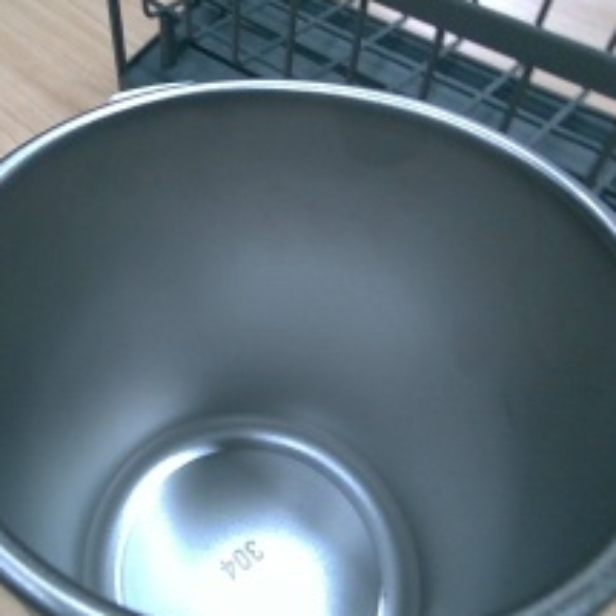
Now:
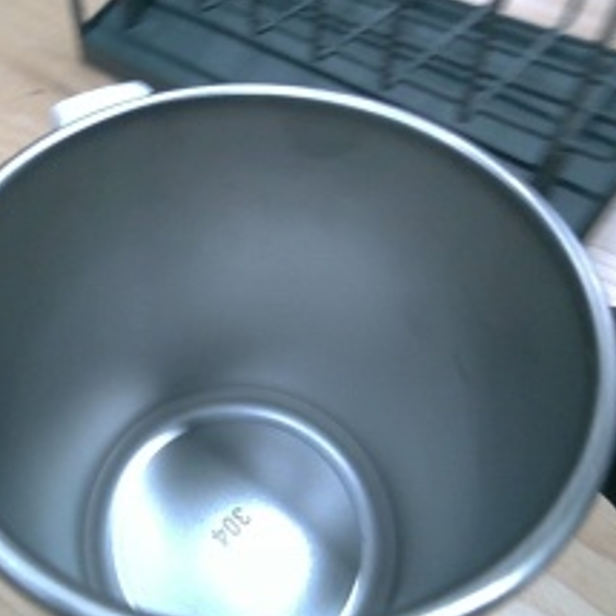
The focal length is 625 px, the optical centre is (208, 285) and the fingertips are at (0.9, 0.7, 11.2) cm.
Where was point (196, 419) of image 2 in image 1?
[215, 442]
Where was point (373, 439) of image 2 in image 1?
[401, 480]
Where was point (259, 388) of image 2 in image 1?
[283, 416]
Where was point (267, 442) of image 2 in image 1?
[287, 473]
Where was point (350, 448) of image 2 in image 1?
[376, 487]
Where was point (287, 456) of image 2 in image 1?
[308, 490]
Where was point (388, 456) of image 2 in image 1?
[415, 498]
